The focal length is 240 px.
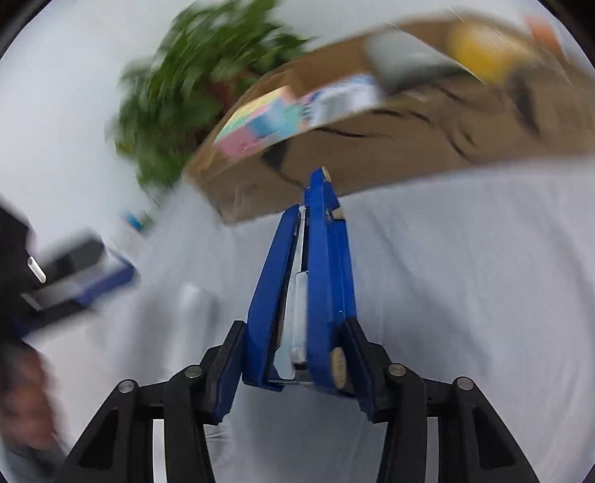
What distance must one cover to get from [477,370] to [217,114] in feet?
1.956

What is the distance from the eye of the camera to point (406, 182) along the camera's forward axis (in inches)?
6.57

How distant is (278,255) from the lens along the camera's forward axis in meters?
0.128

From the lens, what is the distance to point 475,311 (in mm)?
90

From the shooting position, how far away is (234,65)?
1.217 ft

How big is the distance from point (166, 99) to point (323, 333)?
22.98 inches

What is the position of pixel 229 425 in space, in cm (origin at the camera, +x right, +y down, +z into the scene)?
(-5.1, 13.4, 13.1)

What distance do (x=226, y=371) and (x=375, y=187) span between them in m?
0.166

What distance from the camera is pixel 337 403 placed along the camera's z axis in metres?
0.106

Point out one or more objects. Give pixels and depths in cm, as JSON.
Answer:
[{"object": "blue stapler", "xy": [306, 288], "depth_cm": 10.5}, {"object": "cardboard box", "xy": [431, 148], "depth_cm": 14.6}]

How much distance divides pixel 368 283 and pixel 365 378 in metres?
0.078

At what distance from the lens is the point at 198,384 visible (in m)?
0.063

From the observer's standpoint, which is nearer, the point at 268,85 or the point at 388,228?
the point at 388,228

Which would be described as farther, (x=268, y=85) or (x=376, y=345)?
(x=268, y=85)

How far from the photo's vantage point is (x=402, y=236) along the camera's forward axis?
0.140 meters

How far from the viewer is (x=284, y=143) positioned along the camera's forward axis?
0.607 feet

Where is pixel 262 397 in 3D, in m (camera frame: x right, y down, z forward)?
(-0.023, 0.103, 0.131)

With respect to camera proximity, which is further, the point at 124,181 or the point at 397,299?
the point at 124,181
